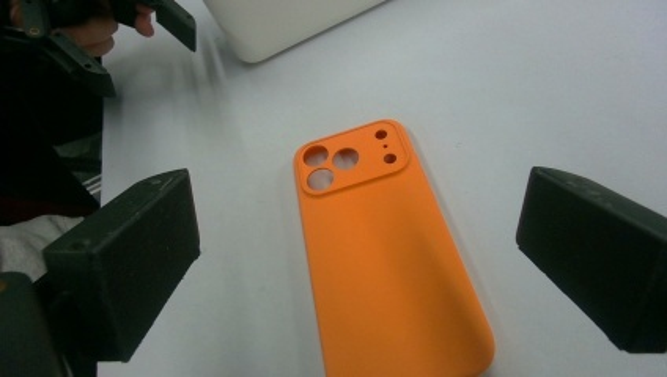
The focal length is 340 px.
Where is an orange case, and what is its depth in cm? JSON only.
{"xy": [403, 325], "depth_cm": 15.2}
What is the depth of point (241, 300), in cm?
19.1
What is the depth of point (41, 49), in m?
0.207
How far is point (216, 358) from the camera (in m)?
0.176
